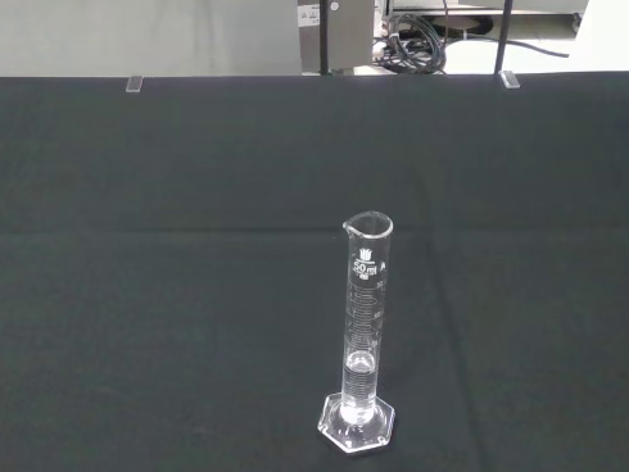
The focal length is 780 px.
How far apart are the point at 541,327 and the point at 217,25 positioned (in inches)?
63.44

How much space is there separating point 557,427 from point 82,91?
2.347 feet

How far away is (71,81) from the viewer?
3.389 ft

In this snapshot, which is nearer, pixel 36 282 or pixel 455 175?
pixel 36 282

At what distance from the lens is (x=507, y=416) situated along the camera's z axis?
24.52 inches

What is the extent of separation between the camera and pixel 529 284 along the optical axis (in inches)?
29.34

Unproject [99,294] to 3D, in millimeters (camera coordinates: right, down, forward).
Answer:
(-199, 54, 724)

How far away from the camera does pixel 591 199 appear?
2.801ft

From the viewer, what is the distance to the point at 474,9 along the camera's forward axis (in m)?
2.678

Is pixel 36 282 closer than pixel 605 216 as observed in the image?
Yes

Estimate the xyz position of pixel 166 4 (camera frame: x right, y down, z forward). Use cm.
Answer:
(-38.4, -60.1, 206.6)

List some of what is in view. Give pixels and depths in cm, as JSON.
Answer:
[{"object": "graduated cylinder", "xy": [361, 340], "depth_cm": 54.5}, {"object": "black cloth", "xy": [87, 340], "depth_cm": 67.8}]

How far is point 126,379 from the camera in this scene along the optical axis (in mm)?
645

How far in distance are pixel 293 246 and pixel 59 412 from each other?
27.6 cm

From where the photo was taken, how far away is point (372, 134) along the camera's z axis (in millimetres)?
951

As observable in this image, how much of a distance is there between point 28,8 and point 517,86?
1.483 m

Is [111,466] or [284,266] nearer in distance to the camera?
[111,466]

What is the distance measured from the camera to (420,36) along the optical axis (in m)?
2.666
